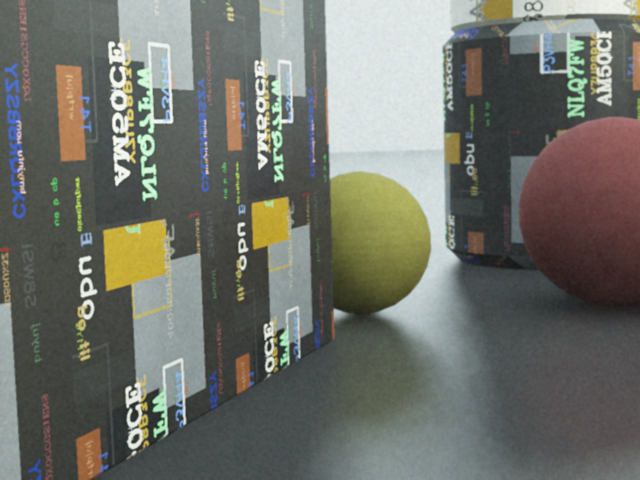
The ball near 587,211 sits 11.3 inches from the camera.
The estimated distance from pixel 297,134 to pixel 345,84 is 93.6 inches.
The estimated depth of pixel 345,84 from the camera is 102.2 inches.
